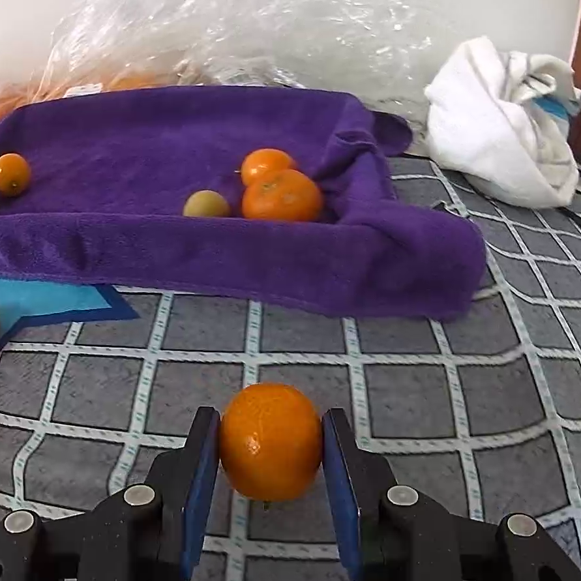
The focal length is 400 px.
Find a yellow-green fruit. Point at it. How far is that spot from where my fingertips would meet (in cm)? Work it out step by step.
Where the fingertips would meet: at (273, 428), depth ~ 12.9 cm
Yellow-green fruit: at (203, 204), depth ~ 20.4 cm
Ahead = object depth - fingertip depth = 20.4 - 12.9 = 7.5 cm
Right of the fingertips ~ -3.6 cm
Down from the fingertips ~ -9.6 cm
Distance = sqrt(ahead**2 + right**2 + down**2) = sqrt(7.5**2 + (-3.6)**2 + (-9.6)**2) = 12.7 cm
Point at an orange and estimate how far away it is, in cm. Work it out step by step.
Position in the image: (271, 425)
Edges: (219, 441), (321, 441)
Size in pixels = 321 - 219 = 102 px
True size ~ 2.8 cm
Distance from the camera = focal length * true size / size in pixels = 400 * 2.8 / 102 = 11.0 cm
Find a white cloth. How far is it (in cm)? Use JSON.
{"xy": [489, 128], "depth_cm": 22.9}
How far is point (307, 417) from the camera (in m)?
0.109
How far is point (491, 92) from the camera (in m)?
0.233
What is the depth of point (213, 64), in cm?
33.4
